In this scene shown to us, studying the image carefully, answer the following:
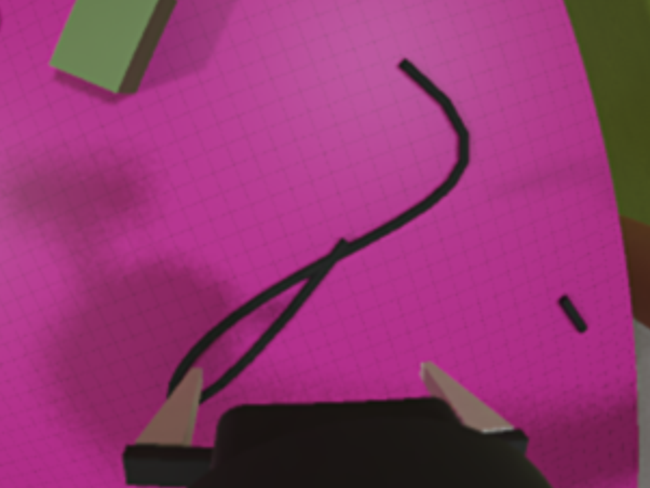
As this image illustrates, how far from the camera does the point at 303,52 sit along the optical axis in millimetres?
270

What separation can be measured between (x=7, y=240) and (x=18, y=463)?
15.8 cm

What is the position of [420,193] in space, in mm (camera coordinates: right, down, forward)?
(52, -27, 296)

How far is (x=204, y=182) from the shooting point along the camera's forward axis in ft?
0.920

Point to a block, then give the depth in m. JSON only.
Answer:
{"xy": [113, 29], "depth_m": 0.218}

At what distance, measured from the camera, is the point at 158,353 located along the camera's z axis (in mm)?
301

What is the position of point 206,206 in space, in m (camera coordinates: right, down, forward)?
(-0.062, -0.020, 0.284)

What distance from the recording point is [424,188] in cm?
29.6

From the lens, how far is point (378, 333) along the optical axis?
0.314 m

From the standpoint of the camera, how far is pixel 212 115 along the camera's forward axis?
0.272 metres

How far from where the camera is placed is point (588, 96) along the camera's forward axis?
294 millimetres

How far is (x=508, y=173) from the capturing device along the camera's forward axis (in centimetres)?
30.0
